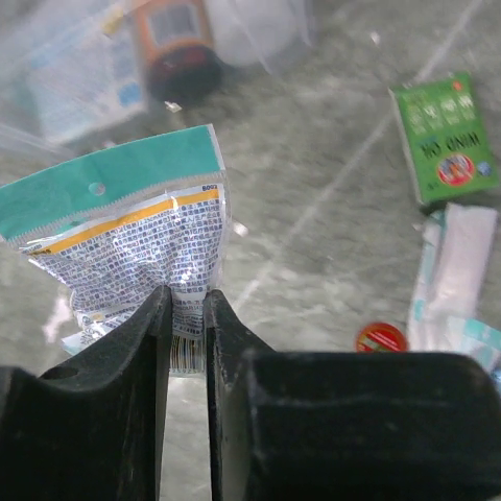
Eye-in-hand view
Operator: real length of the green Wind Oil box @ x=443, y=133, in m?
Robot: 0.057 metres
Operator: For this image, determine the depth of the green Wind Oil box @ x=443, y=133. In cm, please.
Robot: 19.5 centimetres
